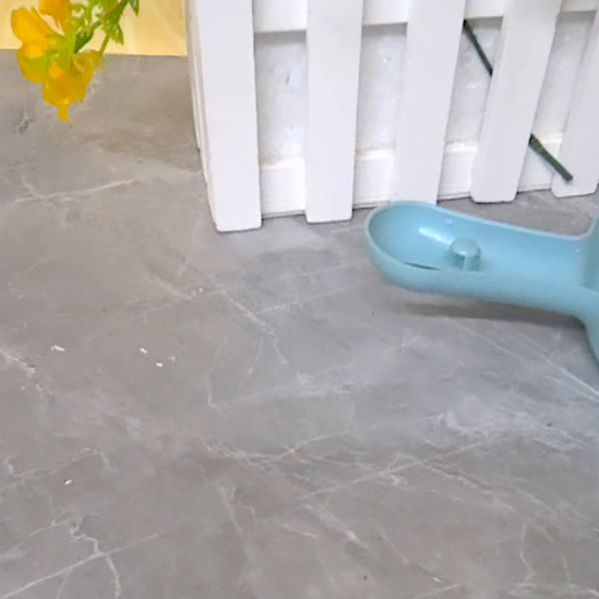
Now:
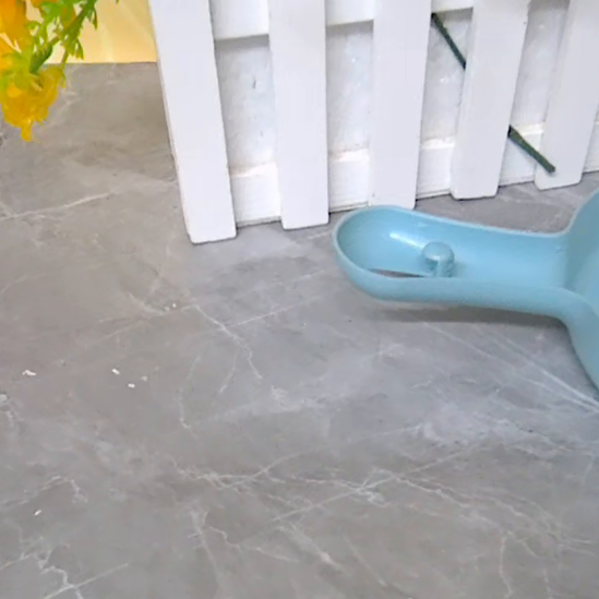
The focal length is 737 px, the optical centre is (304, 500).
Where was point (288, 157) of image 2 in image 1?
[316, 152]
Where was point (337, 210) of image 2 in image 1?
[361, 206]
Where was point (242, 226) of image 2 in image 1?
[268, 217]
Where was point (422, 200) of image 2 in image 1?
[444, 201]
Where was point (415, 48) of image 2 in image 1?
[445, 53]
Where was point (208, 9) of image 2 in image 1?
[250, 2]
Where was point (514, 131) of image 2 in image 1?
[535, 139]
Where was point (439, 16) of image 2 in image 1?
[470, 23]
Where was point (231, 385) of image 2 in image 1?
[257, 369]
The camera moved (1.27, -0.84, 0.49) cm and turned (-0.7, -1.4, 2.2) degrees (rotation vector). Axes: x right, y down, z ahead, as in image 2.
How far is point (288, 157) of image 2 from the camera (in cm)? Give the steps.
Match in image 1: (316, 152)
Lens distortion: small, but non-square pixels can throw off triangulation
Estimated depth ≈ 27.4 cm
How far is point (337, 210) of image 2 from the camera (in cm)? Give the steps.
Match in image 1: (361, 206)
Lens distortion: small, but non-square pixels can throw off triangulation
Estimated depth ≈ 29.9 cm
